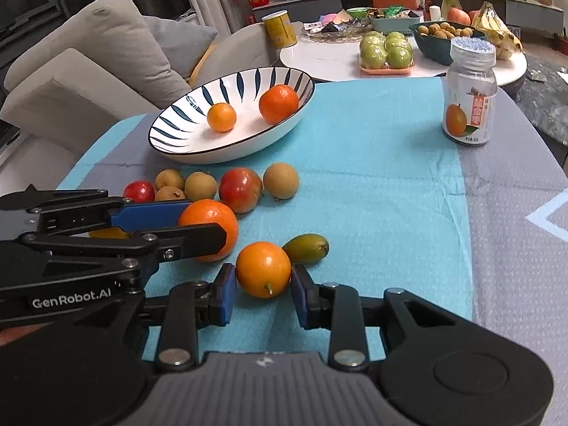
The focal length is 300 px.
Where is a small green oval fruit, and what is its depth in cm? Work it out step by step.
Pixel: (306, 248)
Opposite edges: (299, 235), (316, 262)
Apparent span = √((316 − 299)² + (262 − 235)²) = 32 px
True span ≈ 1.9 cm
Distance from the camera = focal length × true span ÷ apparent span = 300 × 1.9 ÷ 32 = 17.8 cm
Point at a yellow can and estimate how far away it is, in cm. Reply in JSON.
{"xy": [277, 23], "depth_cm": 83.2}
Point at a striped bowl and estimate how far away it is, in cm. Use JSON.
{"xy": [182, 134], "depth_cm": 32.5}
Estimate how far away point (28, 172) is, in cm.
87.6
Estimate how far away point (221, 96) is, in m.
0.362
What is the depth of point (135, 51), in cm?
52.0
